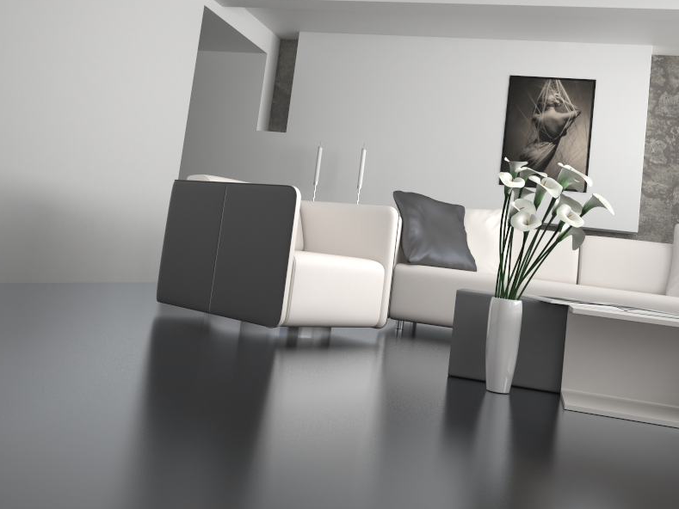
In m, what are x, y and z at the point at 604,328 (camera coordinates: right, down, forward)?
(0.92, 0.25, 2.68)

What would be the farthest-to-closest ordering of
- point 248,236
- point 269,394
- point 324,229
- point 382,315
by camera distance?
point 324,229, point 382,315, point 248,236, point 269,394

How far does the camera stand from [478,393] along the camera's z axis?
99.9 inches

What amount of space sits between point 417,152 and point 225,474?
578 cm

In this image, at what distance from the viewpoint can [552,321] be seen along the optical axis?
2.75 metres

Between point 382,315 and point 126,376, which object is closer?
point 126,376

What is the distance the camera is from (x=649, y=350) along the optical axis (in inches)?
104

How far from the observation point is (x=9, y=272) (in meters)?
4.35

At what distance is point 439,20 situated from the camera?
6391 mm

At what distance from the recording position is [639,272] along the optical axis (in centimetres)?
465

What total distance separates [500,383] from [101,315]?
1780 millimetres

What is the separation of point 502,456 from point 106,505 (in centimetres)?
91

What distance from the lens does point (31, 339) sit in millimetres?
2511

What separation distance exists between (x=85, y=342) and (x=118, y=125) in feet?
9.46

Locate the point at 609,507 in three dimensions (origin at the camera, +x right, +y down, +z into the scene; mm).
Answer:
(492, 457, 1438)

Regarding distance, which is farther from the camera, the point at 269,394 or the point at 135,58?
the point at 135,58

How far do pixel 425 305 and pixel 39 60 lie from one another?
2626 millimetres

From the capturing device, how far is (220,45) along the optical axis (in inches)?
286

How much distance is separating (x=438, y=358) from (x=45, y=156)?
2659mm

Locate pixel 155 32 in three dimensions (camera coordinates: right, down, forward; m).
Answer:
(-1.34, -1.62, 5.39)

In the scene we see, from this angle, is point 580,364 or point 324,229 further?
point 324,229

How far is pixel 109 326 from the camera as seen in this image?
3057 mm

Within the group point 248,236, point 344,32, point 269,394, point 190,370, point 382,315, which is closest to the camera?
point 269,394
